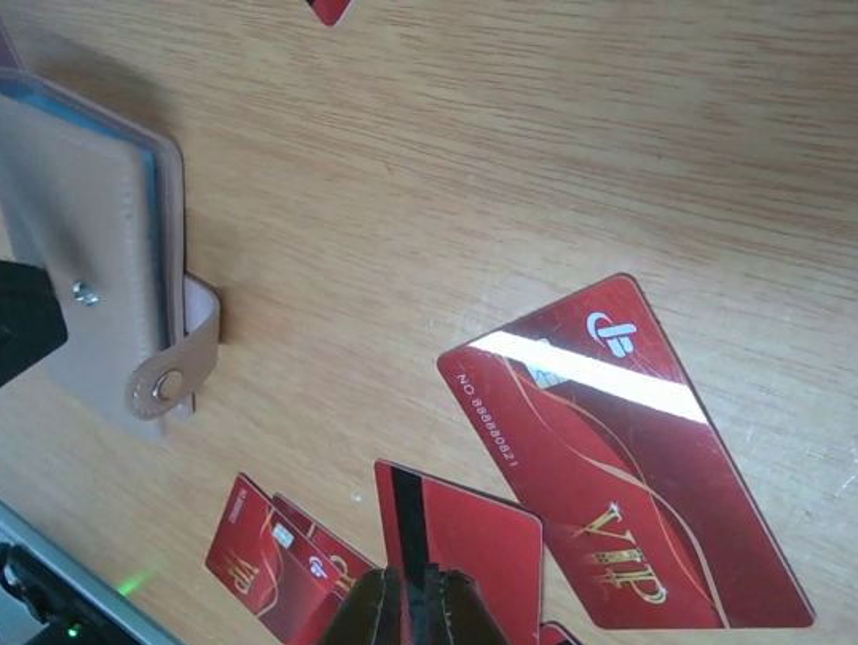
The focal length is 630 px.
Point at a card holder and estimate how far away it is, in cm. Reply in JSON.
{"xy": [88, 184], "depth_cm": 17.2}
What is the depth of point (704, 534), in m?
0.135
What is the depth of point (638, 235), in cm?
11.3
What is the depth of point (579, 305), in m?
0.126
